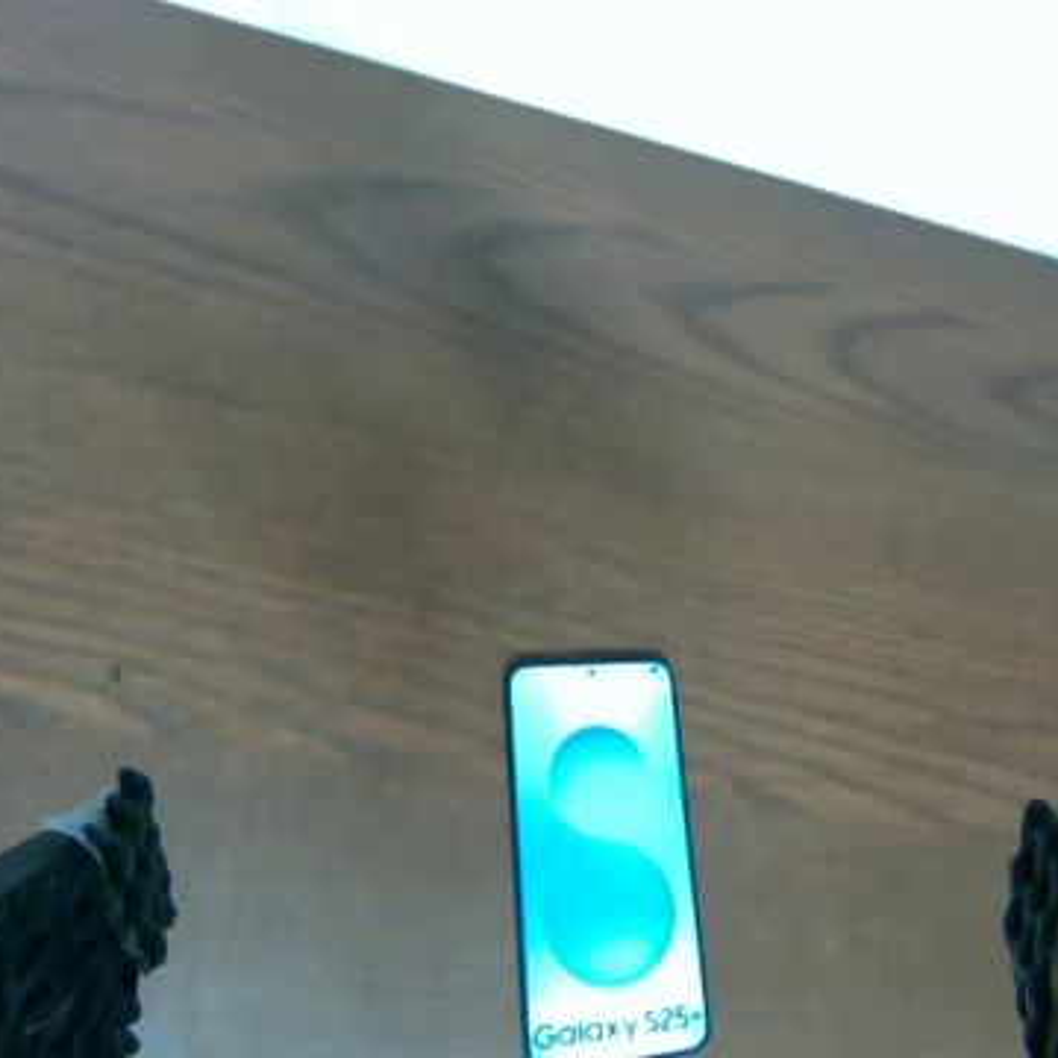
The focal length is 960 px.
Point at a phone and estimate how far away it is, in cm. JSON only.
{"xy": [612, 980], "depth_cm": 37.7}
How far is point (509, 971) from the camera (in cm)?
37.3
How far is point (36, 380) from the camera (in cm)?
39.4
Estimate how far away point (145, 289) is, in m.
0.42
